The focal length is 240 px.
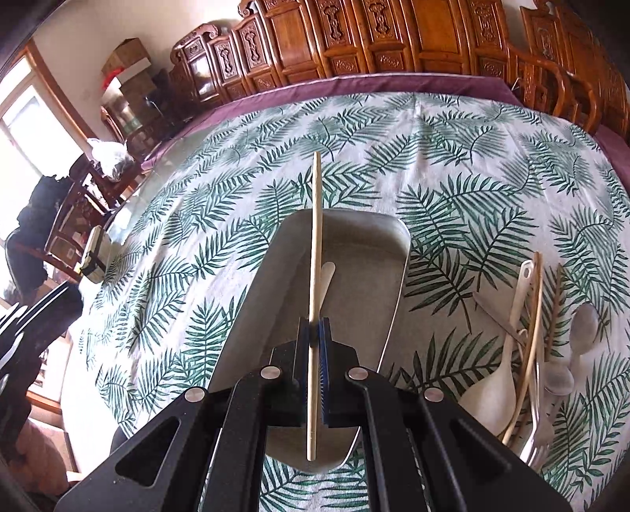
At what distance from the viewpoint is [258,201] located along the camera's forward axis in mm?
353

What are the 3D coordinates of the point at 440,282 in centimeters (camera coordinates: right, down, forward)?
(11.9, 1.6, 20.8)

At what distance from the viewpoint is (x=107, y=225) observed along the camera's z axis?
618 millimetres

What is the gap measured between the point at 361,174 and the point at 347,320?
0.669 ft

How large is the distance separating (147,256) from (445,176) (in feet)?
1.709

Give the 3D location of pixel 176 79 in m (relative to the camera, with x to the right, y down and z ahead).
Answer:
(-1.022, -1.386, 1.180)

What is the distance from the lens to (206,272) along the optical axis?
31.1 centimetres

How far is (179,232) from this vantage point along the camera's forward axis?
0.389m

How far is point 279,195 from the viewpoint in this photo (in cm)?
34.1

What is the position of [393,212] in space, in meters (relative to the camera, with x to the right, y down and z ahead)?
(0.091, -0.062, 0.266)

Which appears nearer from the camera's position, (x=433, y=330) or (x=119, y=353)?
(x=433, y=330)

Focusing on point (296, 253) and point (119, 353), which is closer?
point (296, 253)

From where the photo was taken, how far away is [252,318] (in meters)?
0.209

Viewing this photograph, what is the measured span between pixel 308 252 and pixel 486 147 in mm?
321

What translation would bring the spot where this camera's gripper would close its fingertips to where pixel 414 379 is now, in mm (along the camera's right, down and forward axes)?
(83, 58, 45)

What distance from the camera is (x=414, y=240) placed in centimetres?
23.9

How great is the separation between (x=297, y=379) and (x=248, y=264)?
9.00 inches

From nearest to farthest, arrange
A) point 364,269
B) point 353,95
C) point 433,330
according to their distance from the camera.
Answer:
1. point 433,330
2. point 364,269
3. point 353,95

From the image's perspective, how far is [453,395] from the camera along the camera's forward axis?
0.510ft

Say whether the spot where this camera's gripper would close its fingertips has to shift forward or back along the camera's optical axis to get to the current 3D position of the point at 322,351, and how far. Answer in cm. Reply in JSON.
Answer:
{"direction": "back", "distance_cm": 3.3}

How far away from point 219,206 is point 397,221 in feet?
0.996

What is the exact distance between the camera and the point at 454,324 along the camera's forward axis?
18.5cm

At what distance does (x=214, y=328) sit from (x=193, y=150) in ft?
1.961

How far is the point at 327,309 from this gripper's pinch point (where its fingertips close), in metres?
0.101

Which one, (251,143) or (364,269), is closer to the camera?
(364,269)

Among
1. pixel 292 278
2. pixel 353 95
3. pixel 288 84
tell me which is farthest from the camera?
pixel 288 84

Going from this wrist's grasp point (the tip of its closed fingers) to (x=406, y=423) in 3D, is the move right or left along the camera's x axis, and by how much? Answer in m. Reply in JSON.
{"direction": "right", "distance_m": 0.031}
